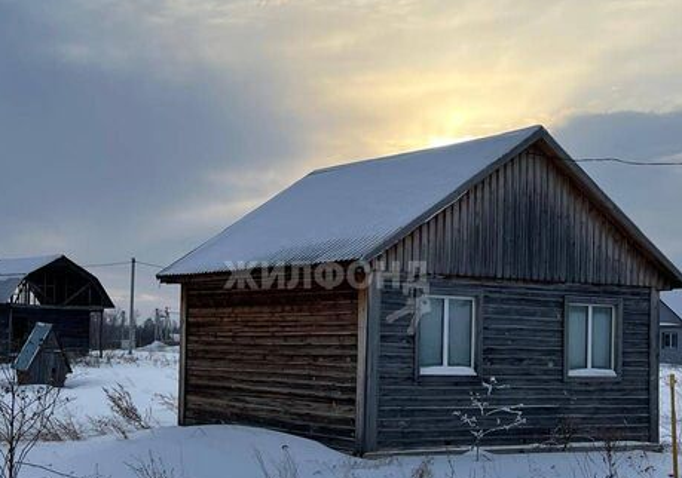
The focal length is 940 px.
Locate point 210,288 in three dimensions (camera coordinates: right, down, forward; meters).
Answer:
(-2.31, 0.88, 16.60)

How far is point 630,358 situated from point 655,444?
162 centimetres

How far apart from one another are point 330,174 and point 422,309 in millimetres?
5889

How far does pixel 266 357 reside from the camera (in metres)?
15.1

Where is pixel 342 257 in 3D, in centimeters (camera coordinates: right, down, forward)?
(2, 26, 1302)

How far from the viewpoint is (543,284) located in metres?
15.5

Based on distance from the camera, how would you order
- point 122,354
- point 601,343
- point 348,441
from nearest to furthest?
1. point 348,441
2. point 601,343
3. point 122,354

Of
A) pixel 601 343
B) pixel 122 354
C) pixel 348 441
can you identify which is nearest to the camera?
pixel 348 441

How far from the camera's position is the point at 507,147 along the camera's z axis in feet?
49.5

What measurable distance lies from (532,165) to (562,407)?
400 cm

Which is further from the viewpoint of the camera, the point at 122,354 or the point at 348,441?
the point at 122,354

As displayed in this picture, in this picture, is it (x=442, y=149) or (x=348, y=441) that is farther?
(x=442, y=149)

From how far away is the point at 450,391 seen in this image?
46.4 ft

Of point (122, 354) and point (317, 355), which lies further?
point (122, 354)

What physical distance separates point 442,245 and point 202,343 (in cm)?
501

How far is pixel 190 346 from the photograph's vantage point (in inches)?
667

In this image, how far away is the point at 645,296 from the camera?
1682 centimetres

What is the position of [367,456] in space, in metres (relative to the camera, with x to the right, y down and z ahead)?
(0.37, 3.04, 13.07)

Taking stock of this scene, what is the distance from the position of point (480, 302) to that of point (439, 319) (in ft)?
2.52

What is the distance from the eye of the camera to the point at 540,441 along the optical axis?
15.1 metres

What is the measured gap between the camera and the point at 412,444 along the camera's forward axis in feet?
44.7

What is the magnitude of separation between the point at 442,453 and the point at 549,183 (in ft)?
16.0

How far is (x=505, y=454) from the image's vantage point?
1439 centimetres
